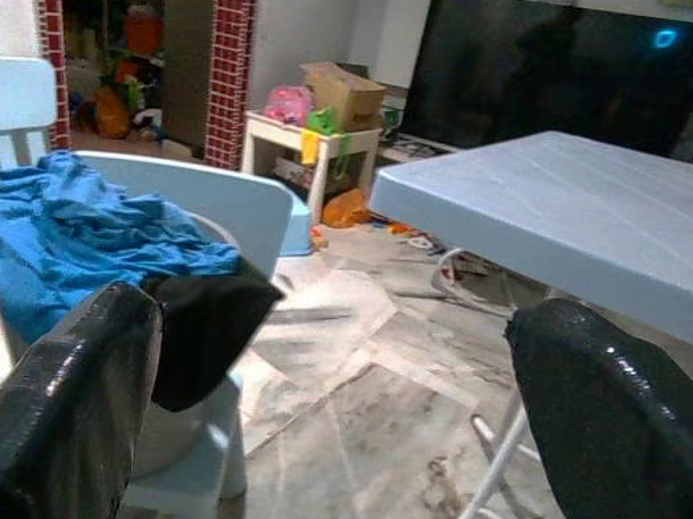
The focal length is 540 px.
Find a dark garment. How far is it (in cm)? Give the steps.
Position in the image: (206, 322)
Edge pixels: (144, 287), (237, 359)
Span in the image = sqrt((237 - 144)^2 + (359 - 287)^2) = 118 px
Physical span ≈ 12.8 cm
Depth = focal length * physical span / span in the image = 540 * 12.8 / 118 = 58.6 cm
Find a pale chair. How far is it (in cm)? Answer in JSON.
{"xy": [220, 203], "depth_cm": 86.0}
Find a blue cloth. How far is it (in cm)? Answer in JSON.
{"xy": [73, 242], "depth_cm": 57.6}
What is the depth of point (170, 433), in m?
0.728
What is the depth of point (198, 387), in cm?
59.1
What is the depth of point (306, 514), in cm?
108.5
